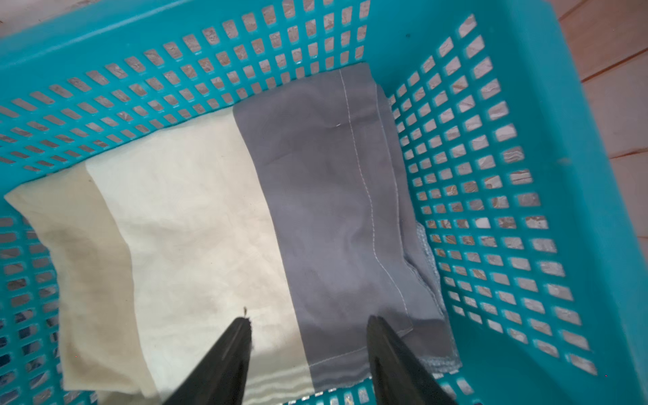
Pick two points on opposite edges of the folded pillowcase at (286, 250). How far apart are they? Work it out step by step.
True size ≈ 26.0 cm
Edge pixels: (58, 317), (414, 214)
Size in pixels = √((414 − 58)² + (317 − 214)²) = 371 px
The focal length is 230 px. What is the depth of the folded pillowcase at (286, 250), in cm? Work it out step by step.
Distance from the camera = focal length × true size ÷ size in pixels = 230 × 26.0 ÷ 371 = 16.1 cm
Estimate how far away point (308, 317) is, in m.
0.16
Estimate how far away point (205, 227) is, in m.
0.17
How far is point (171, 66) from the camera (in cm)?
12.5
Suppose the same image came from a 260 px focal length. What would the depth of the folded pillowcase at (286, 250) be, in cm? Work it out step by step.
Distance from the camera = focal length × true size ÷ size in pixels = 260 × 26.0 ÷ 371 = 18.2 cm
